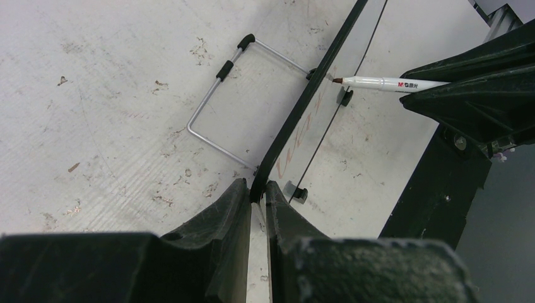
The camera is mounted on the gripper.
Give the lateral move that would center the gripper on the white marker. right 9.0 centimeters
